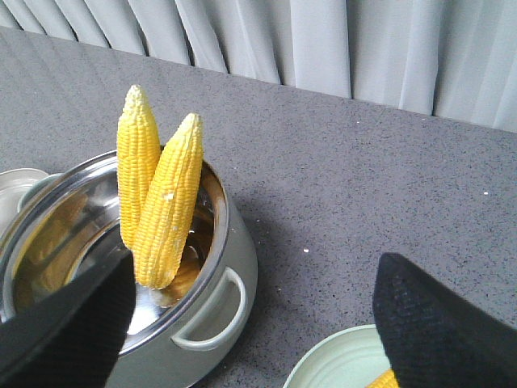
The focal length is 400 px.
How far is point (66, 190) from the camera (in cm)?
44.4
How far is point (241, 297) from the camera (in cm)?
32.0
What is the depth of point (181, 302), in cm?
31.9
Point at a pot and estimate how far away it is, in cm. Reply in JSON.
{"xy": [65, 230], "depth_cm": 44.7}
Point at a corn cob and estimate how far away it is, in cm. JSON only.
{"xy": [162, 232], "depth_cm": 38.2}
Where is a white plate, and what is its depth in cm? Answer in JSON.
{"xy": [349, 359], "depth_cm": 38.0}
